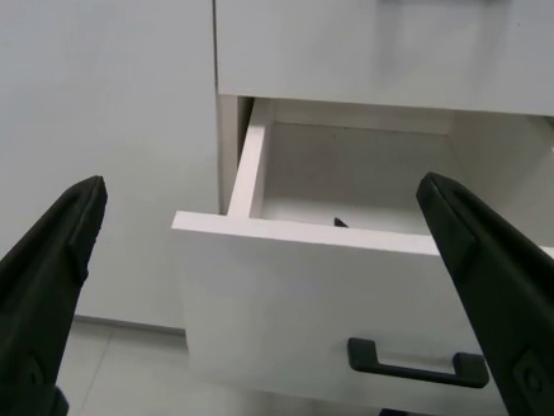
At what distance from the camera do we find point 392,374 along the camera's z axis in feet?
1.150

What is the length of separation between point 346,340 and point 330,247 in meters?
0.118

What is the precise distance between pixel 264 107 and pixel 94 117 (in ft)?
0.605

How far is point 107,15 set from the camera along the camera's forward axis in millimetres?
368

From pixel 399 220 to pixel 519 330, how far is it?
0.469 m

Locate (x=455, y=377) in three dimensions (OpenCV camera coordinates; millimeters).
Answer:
(146, 139, 351)

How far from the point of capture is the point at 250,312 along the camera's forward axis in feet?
1.047

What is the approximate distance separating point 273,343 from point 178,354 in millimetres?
415

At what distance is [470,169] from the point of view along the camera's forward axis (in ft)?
1.957

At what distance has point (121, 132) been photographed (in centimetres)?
44.1

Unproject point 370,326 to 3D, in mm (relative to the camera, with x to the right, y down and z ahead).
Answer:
(72, 92, 327)

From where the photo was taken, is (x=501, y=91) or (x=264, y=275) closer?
(x=264, y=275)

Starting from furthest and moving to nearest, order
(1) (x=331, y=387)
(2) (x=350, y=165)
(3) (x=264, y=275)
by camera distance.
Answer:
(2) (x=350, y=165) → (1) (x=331, y=387) → (3) (x=264, y=275)

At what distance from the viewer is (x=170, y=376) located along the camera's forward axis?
0.677 metres

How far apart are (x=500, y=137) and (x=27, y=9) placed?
0.537m

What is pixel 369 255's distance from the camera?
0.268 meters

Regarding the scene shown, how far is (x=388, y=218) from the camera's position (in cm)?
54.5

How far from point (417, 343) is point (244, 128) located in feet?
0.888

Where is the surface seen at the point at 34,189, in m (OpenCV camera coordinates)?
(-0.306, -0.023, 0.497)

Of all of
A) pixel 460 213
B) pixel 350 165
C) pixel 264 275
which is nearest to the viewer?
pixel 460 213

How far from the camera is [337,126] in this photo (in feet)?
2.197

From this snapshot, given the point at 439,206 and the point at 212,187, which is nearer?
the point at 439,206

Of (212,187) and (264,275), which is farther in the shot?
(212,187)
